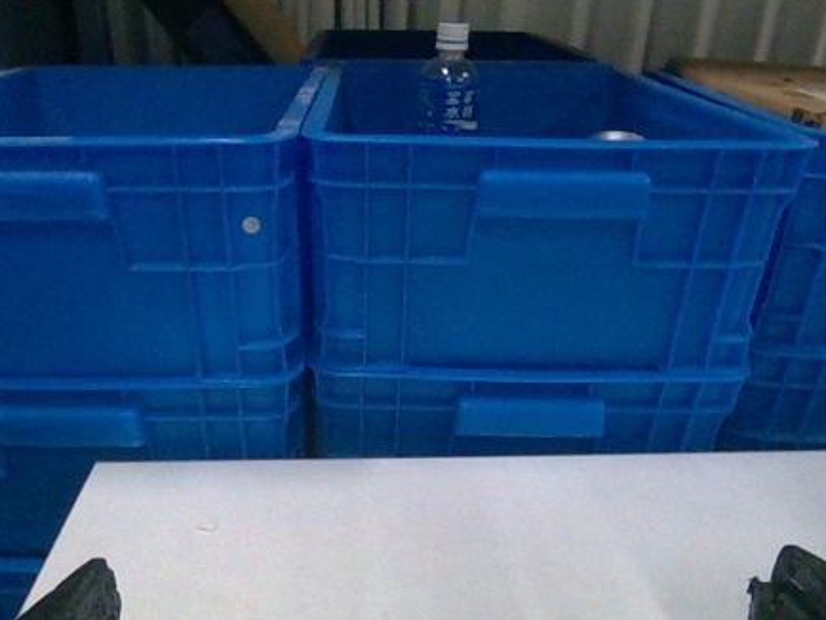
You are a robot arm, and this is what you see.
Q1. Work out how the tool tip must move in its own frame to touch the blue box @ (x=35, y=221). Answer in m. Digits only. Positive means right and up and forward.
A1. (-0.206, -0.063, 0.379)

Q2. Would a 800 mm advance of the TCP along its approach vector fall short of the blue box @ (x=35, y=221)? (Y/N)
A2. N.

